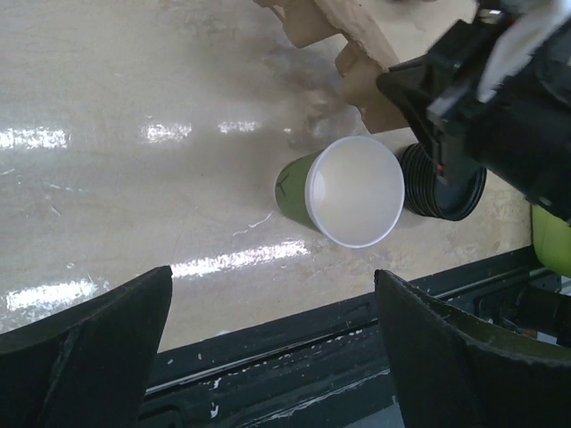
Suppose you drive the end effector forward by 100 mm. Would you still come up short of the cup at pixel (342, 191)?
Yes
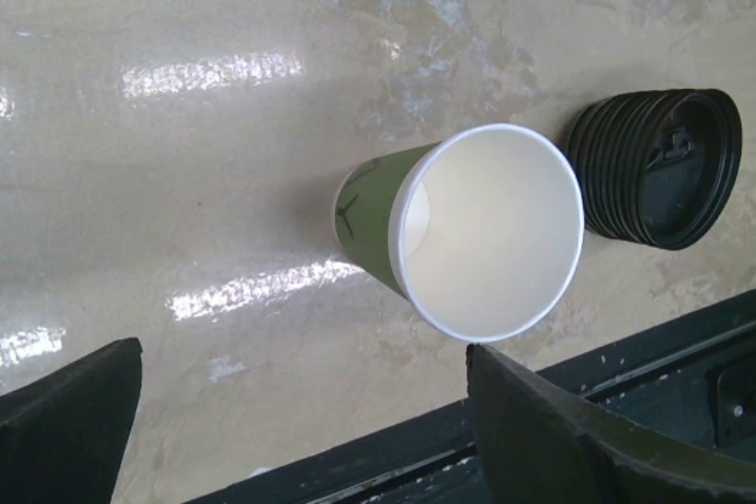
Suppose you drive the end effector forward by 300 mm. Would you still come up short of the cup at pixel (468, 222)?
No
